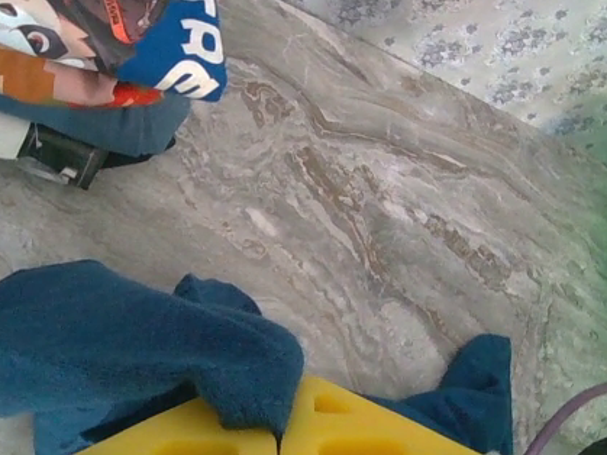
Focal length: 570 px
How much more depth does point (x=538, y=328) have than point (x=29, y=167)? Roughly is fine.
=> Approximately 27 centimetres
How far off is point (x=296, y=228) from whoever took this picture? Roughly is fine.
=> Approximately 49 centimetres
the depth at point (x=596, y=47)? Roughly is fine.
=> Approximately 62 centimetres
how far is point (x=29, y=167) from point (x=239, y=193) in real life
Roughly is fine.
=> Approximately 17 centimetres
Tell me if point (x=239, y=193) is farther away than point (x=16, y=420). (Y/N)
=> Y
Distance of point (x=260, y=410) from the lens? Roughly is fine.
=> Approximately 8 centimetres
